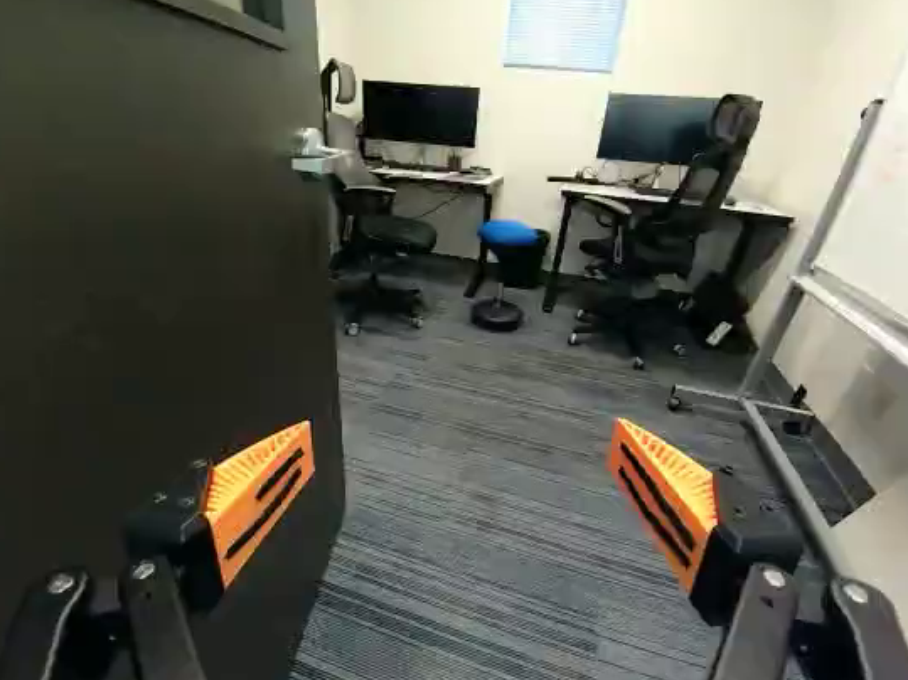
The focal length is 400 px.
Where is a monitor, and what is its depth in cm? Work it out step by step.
Location: (423, 113)
Edges: (364, 108), (475, 118)
Size in pixels = √((475 - 364)² + (118 - 108)²) = 111 px
Physical size ≈ 78.0 cm
Depth = focal length · physical size / size in pixels = 400 · 78.0 / 111 = 281.1 cm
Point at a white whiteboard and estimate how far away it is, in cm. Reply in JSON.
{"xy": [902, 238], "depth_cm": 105.2}
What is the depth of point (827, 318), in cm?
172.4
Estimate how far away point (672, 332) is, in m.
2.581
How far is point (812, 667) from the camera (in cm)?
10.1
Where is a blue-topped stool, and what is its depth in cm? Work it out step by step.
Location: (512, 239)
Edges: (493, 328), (511, 220)
Size in pixels = √((511 - 493)² + (328 - 220)²) = 109 px
Physical size ≈ 61.9 cm
Depth = focal length · physical size / size in pixels = 400 · 61.9 / 109 = 227.2 cm
